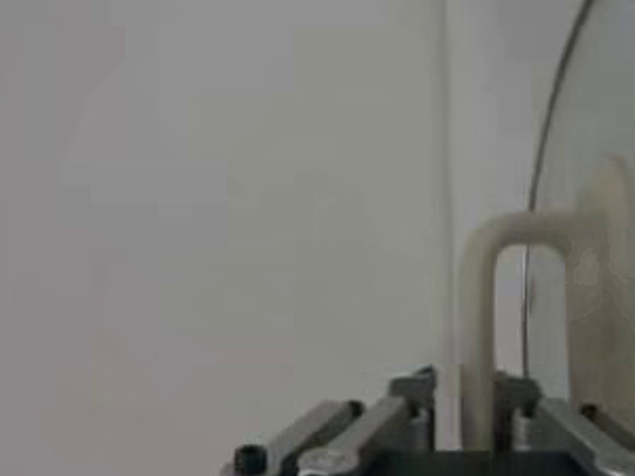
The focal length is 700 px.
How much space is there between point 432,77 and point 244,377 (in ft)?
0.849

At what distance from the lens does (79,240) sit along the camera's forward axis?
511 mm

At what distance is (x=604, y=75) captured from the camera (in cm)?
25.7

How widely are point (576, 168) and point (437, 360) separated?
0.267 m

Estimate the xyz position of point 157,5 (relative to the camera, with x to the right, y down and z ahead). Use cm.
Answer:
(-11.0, -16.3, 50.5)

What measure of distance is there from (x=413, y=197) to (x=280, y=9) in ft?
0.547

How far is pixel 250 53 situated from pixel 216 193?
0.103m

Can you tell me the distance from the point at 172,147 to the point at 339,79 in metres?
0.127

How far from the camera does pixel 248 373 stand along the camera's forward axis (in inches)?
20.43

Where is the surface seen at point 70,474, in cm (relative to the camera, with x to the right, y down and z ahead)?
(-16.7, 16.3, 51.8)

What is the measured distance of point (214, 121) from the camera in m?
0.510

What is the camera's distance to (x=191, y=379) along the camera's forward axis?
518 mm

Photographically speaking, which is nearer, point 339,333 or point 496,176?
point 496,176

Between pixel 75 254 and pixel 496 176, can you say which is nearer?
pixel 496 176

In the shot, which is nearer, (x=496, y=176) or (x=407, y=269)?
(x=496, y=176)

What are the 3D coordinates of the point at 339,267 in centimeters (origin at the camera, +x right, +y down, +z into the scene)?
(1.8, 2.1, 51.7)

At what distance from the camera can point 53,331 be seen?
1.684 ft

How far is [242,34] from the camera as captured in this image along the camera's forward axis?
19.97 inches

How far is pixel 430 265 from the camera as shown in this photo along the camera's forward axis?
1.700ft

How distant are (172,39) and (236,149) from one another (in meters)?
0.088

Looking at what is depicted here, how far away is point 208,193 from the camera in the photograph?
0.512 m
